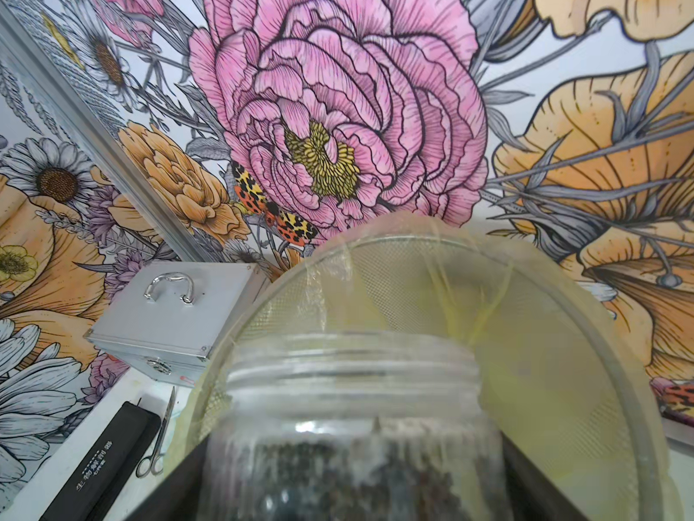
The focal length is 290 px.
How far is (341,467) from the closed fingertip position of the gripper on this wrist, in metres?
0.029

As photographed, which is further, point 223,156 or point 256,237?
point 256,237

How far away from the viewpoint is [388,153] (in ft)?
0.977

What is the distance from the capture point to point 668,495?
12.3cm

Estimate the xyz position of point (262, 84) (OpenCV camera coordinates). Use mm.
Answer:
(-88, -171, 316)

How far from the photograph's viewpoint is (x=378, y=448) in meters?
0.069

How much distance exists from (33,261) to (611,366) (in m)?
0.764

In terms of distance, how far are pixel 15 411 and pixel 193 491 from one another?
72.7 centimetres

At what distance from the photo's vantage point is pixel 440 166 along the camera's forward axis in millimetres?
280

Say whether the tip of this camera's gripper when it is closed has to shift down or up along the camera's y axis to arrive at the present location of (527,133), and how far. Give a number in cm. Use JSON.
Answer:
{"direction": "up", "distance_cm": 14.6}

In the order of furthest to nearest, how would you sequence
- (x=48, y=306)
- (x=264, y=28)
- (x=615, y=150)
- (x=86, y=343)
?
(x=86, y=343) → (x=48, y=306) → (x=264, y=28) → (x=615, y=150)

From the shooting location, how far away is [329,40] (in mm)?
252

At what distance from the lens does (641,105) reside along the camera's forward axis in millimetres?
185

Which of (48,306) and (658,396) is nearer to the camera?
(658,396)

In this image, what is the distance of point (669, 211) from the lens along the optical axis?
212 millimetres

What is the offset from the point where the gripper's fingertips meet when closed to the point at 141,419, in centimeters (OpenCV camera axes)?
(-35.3, 19.9, 40.6)

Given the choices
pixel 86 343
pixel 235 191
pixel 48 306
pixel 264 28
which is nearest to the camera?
pixel 264 28

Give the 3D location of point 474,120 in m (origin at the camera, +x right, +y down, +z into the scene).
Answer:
(0.105, -0.106, 0.239)

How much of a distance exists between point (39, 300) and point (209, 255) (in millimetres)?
298

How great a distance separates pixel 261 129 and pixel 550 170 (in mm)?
305

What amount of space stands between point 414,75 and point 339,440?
0.253 metres

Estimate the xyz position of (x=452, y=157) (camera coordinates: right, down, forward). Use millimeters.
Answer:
(98, -88, 268)

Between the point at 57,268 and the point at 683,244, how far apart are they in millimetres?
841

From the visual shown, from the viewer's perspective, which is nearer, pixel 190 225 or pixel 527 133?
pixel 527 133

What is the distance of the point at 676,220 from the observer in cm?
21.4

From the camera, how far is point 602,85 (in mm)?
189

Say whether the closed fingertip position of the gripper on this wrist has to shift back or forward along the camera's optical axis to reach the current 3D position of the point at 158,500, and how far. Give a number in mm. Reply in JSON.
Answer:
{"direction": "back", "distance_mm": 31}
